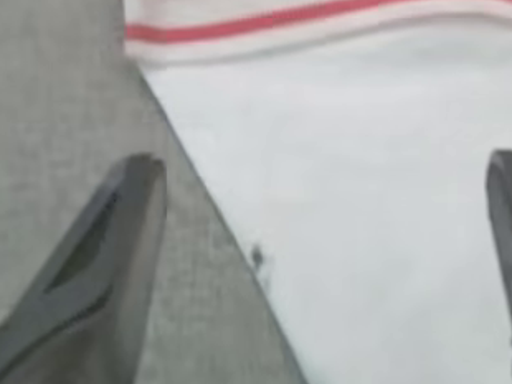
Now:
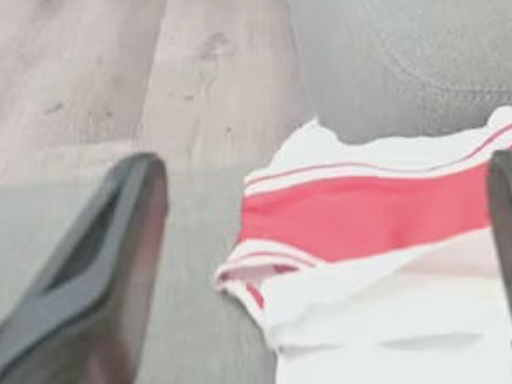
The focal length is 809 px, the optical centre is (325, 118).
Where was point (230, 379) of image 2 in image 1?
out of view
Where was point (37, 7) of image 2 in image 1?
out of view
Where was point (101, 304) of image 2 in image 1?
on the gripper
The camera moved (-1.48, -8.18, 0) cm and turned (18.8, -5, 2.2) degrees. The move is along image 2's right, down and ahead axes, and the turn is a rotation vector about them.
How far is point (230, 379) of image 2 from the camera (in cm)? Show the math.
Match in image 1: out of view, so can't triangulate
Estimated depth ≈ 26.0 cm
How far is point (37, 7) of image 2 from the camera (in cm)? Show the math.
Match in image 1: out of view, so can't triangulate
Estimated depth ≈ 183.4 cm
